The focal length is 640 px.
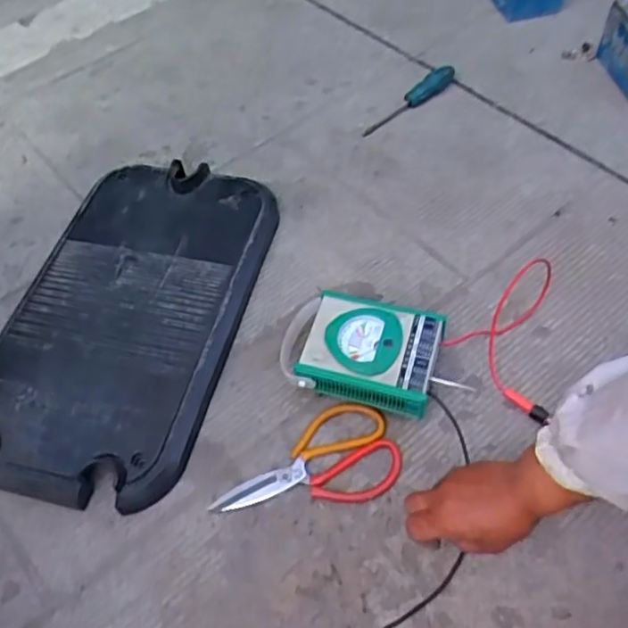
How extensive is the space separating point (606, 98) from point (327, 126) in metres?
0.45

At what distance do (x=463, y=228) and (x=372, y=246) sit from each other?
0.430 ft

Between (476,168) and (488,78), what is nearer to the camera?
(476,168)

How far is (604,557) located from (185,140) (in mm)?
828

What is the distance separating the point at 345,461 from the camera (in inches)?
27.00

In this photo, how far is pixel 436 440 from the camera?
698 millimetres

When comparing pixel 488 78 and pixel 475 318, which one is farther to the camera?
pixel 488 78

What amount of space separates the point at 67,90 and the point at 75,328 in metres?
0.55

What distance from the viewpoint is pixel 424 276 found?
820 millimetres

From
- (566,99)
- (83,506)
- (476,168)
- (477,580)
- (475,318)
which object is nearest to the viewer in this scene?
(477,580)

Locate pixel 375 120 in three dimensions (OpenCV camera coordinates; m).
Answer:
(0.097, -0.302, 1.007)

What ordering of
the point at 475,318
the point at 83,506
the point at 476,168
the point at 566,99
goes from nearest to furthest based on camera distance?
the point at 83,506
the point at 475,318
the point at 476,168
the point at 566,99

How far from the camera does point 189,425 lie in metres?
0.71

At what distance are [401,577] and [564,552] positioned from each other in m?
0.16

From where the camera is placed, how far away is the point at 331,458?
68.9cm

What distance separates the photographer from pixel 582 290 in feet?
2.63

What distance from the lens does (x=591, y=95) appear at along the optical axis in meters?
1.04

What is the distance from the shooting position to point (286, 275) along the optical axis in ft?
2.74

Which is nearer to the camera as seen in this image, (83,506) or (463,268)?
(83,506)

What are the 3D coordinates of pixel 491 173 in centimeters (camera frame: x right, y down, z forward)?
(25.8, -20.5, 93.9)

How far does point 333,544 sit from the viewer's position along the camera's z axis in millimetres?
643

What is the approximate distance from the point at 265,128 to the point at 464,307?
0.44 metres

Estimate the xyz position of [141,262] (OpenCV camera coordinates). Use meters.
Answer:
(-0.217, -0.064, 0.808)
